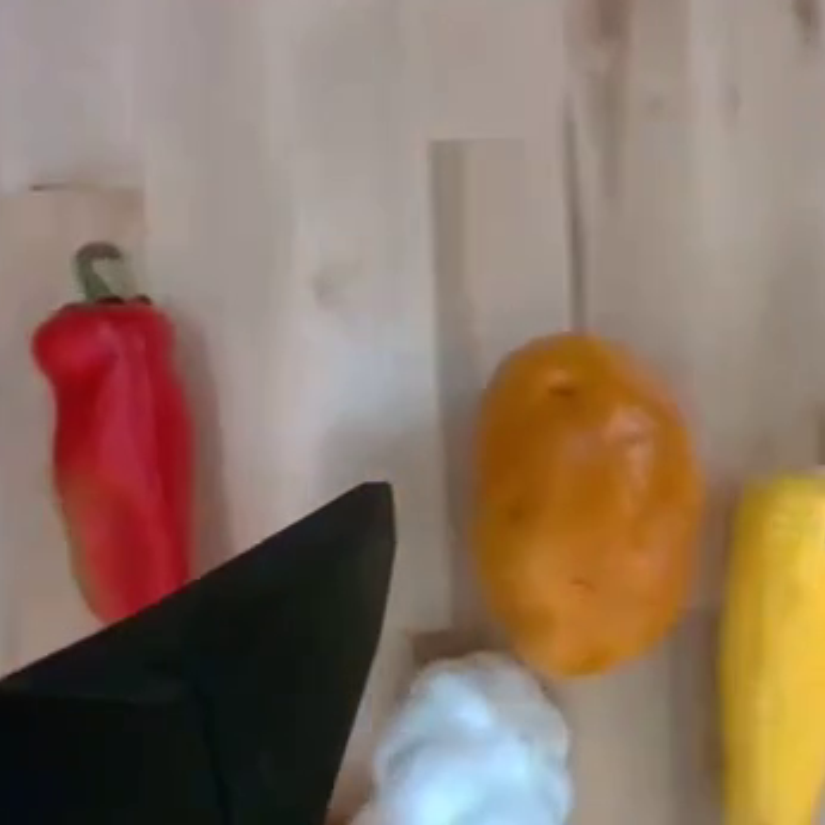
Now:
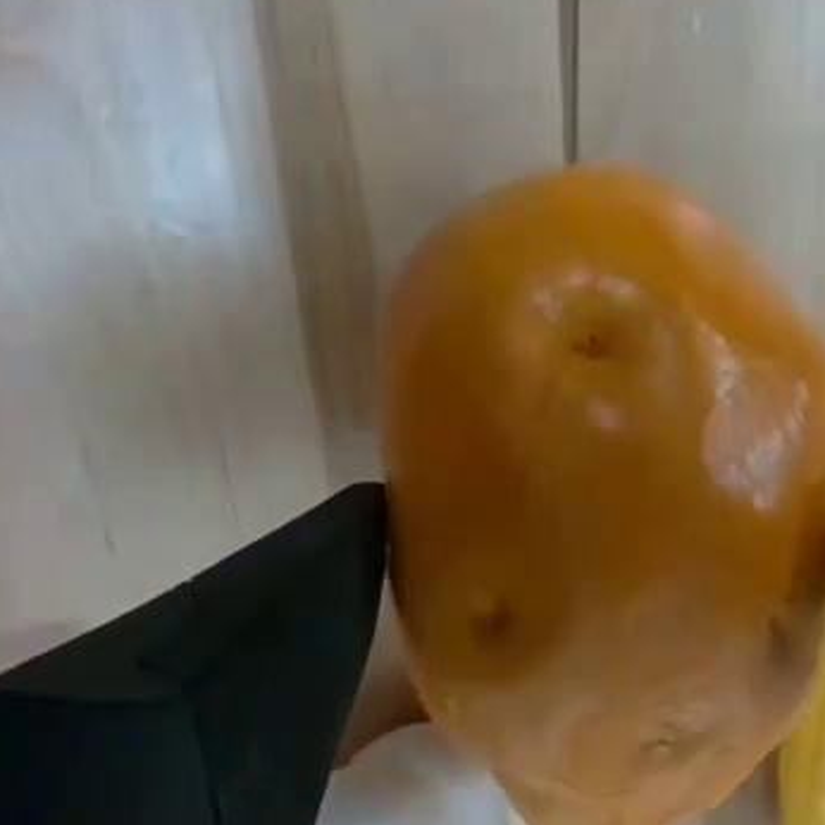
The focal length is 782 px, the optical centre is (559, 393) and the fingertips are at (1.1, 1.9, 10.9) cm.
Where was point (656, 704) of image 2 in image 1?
[580, 556]
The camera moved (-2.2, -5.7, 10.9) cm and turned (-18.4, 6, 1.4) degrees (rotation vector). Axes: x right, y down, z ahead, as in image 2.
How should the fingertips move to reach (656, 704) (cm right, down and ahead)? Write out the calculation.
Same point in image 1: (580, 556)
Lens distortion: small
Without the rotation = (580, 556) rotated by (18.4, -6, -1.4) degrees = (498, 302)
Disparity in y = 302 - 704 = -402 px
Pixels from centre = 302 - 393 = -91 px
Depth = (focal length × move down - pixels from centre × move ahead) / disparity = (782 × (-5.7) - (-91) × 10.9) / (-402) = (-4457.4 - (-991.9)) / (-402) = -3465.5 / (-402) = 8.6 cm
Right of the camera = (x - centre x) × depth / focal length = (656 - 559) × 8.6 / 782 = 1.1 cm
Down from the camera = (y - centre y) × depth / focal length = (704 - 393) × 8.6 / 782 = 3.4 cm
From the fingertips = (right, down, depth) - fingertips = (1.1, 3.4, 8.6) - (1.1, 1.9, 10.9) = (0.0, 1.5, -2.3) cm
Would closing now pinch that exact spot? maybe
